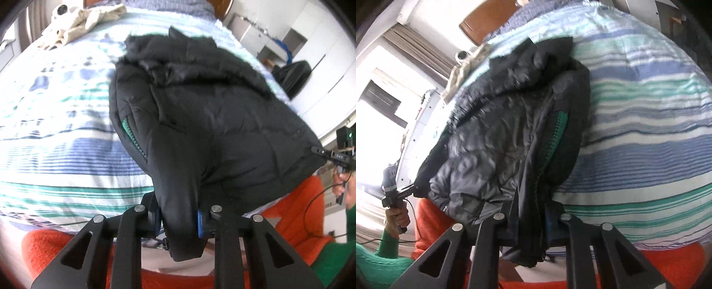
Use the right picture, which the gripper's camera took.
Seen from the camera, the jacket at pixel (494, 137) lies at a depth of 0.215 m.
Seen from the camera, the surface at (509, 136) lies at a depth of 0.204 m.
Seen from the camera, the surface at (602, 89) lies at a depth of 0.196 m.
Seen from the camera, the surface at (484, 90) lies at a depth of 0.284 m.
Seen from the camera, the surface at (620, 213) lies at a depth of 0.115 m.
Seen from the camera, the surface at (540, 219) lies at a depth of 0.088 m.
